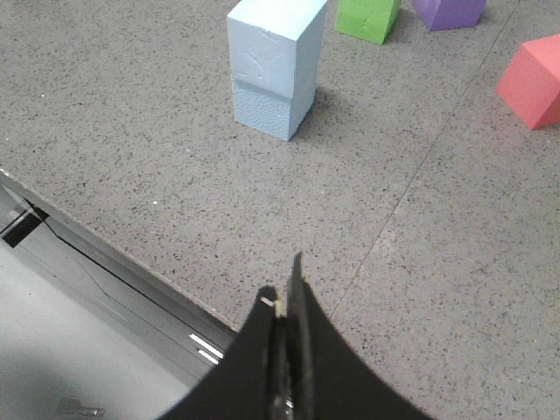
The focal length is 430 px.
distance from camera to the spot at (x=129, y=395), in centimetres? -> around 113.9 cm
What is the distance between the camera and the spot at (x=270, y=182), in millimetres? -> around 391 mm
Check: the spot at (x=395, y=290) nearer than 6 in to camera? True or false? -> false
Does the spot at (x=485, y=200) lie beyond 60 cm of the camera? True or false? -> false
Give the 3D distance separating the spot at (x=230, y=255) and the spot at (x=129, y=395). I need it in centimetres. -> around 98.1 cm
